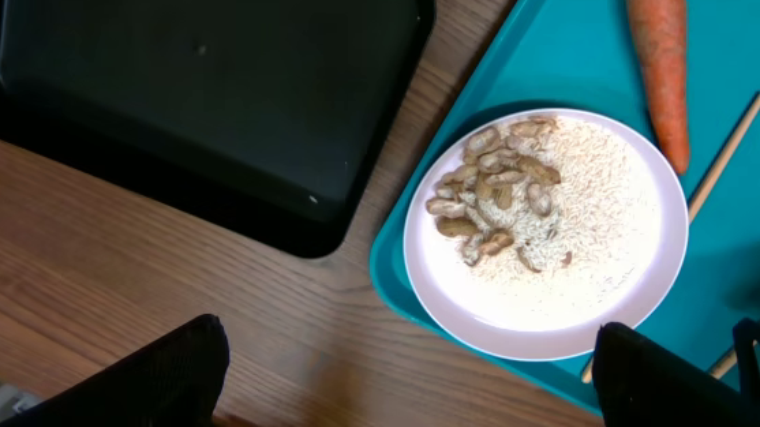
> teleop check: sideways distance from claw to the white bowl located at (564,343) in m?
0.112 m to the right
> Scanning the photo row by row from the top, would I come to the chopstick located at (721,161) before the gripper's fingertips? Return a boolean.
True
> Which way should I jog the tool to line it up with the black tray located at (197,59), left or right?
Left
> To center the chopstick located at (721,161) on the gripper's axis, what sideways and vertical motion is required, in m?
0.201 m to the right, 0.041 m down
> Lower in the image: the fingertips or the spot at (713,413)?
The spot at (713,413)
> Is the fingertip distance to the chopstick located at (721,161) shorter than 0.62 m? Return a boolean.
True
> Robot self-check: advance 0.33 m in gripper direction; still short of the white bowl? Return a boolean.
False
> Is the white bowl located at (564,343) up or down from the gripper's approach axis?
Down
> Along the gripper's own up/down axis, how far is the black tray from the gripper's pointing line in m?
0.018 m up
